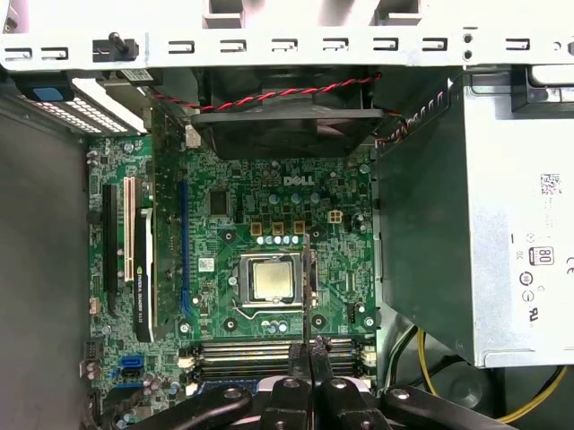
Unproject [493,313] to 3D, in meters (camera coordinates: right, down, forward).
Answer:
(0.098, 0.045, 0.166)

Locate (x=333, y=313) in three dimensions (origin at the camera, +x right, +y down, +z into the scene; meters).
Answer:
(0.041, 0.081, 0.307)

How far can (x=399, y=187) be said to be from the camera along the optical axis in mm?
264

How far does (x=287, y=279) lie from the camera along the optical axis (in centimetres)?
30.1

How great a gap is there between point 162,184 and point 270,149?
8.0 centimetres

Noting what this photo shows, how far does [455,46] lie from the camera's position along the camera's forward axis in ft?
0.51

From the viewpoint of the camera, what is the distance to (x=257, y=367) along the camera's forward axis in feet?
0.99

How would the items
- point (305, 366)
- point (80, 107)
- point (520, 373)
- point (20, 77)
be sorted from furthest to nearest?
point (520, 373), point (80, 107), point (20, 77), point (305, 366)

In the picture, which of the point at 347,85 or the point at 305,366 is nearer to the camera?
the point at 305,366

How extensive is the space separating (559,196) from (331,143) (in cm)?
12.3

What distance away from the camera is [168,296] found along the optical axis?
0.834 feet

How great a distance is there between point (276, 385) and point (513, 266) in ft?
0.42

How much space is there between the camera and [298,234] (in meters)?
0.30

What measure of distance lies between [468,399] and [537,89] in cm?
27.5

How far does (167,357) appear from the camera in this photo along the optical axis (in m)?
0.30

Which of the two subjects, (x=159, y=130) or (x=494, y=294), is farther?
(x=159, y=130)

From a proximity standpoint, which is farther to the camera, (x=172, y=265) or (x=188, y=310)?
(x=188, y=310)

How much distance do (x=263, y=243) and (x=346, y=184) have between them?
0.290 feet

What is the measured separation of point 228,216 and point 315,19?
19.6cm

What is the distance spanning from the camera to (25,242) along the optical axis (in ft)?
0.76

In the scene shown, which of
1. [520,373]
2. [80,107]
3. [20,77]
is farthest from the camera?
[520,373]

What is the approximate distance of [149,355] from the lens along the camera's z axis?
301 millimetres

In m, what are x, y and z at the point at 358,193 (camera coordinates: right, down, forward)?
(0.063, -0.023, 0.311)
